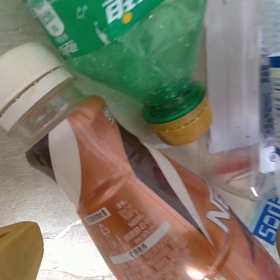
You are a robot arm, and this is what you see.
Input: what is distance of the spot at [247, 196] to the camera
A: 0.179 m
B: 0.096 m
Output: A
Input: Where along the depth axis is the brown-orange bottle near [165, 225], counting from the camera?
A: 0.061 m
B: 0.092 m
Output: B
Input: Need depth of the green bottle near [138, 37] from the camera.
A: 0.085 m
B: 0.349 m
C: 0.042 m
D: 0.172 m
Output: A
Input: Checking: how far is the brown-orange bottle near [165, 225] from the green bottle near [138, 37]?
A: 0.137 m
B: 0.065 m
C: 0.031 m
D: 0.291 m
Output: B
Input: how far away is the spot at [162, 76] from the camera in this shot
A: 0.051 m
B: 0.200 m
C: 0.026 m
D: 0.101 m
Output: D
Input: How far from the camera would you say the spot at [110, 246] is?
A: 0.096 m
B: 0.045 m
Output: A
